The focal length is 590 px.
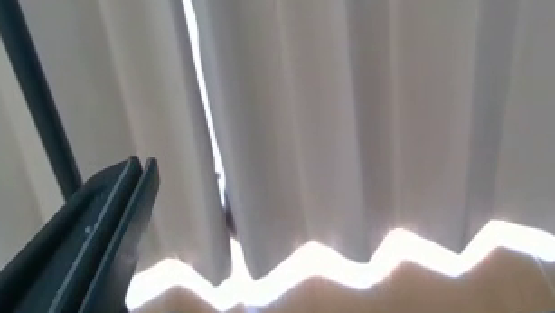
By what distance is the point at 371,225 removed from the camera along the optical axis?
39.49 inches

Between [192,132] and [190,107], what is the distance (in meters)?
0.042

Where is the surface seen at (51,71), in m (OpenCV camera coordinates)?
(-0.304, -0.114, 0.826)

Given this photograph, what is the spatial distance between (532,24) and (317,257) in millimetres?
528

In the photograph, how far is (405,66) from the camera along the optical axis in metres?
0.864

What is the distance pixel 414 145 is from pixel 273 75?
0.260 meters

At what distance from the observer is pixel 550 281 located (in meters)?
0.969

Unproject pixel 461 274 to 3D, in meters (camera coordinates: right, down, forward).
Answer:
(0.331, 0.211, 1.015)

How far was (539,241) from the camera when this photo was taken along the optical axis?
1028mm

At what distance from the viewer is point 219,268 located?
102.5 cm

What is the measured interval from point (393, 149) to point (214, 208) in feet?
1.007

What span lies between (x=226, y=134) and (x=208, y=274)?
289mm

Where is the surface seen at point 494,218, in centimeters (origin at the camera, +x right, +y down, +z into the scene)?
(39.7, 11.2, 103.5)

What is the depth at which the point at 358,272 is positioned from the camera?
1.037 m

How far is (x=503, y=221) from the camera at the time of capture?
1.040m

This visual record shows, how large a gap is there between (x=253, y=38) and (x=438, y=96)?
0.289 metres

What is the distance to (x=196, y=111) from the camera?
0.861 metres

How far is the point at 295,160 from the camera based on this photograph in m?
0.952

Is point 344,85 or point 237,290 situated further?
point 237,290
